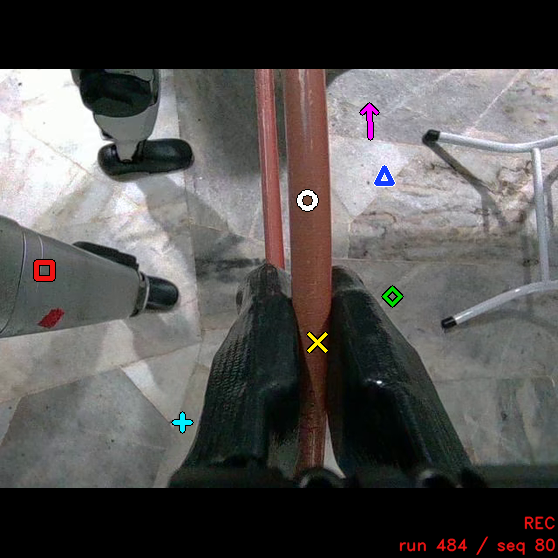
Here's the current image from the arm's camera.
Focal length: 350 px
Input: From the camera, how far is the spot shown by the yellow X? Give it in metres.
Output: 0.072 m
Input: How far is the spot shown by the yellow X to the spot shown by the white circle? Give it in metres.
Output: 0.028 m
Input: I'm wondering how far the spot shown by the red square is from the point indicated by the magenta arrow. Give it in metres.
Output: 0.850 m
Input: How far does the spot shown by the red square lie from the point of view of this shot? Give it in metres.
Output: 0.249 m
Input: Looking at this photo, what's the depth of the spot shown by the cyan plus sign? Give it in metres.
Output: 0.749 m
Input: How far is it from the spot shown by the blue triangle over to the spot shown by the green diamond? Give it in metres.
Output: 0.299 m
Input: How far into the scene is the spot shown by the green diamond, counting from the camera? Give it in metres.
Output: 0.870 m
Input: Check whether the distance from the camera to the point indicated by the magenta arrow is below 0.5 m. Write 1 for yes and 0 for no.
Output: 0
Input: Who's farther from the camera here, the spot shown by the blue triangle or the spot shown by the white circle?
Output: the spot shown by the blue triangle
